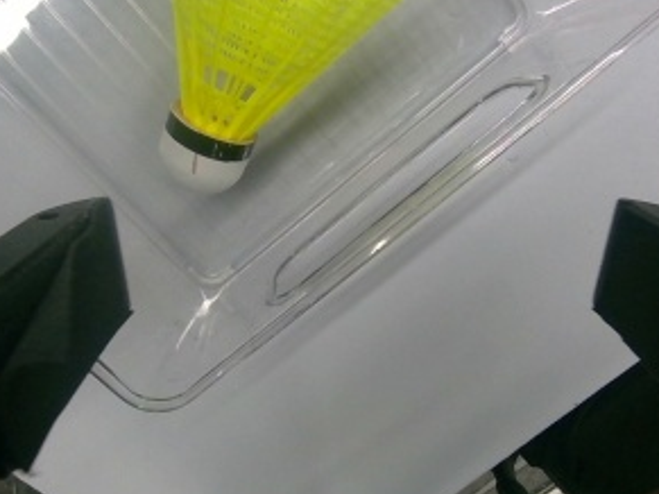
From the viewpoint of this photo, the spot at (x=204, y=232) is 7.1 in away.
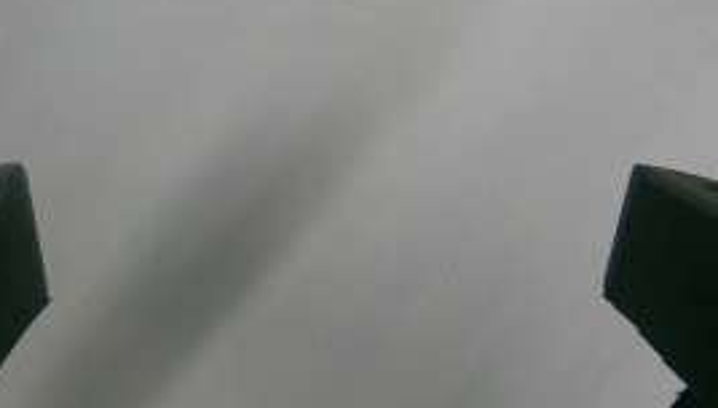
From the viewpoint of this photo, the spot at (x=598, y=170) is 6.9 in away.
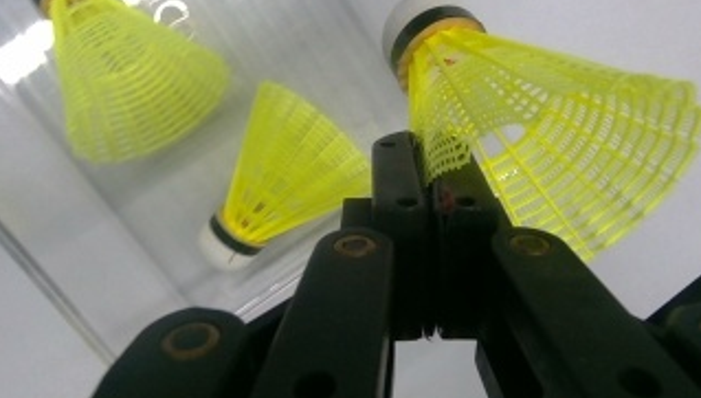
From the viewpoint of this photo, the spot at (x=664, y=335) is 2.3 in away.
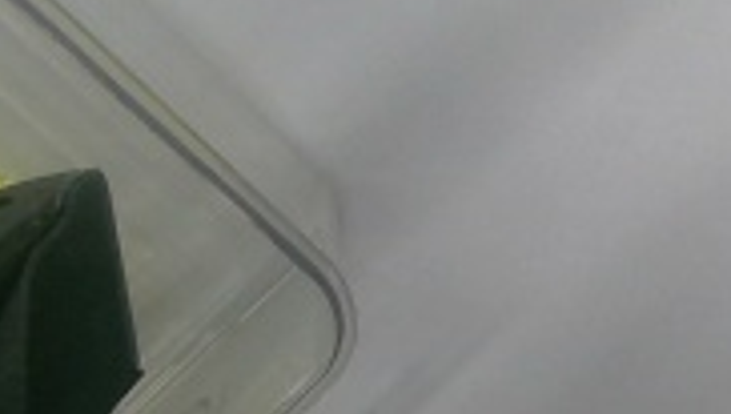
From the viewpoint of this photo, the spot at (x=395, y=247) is 7.0 in away.
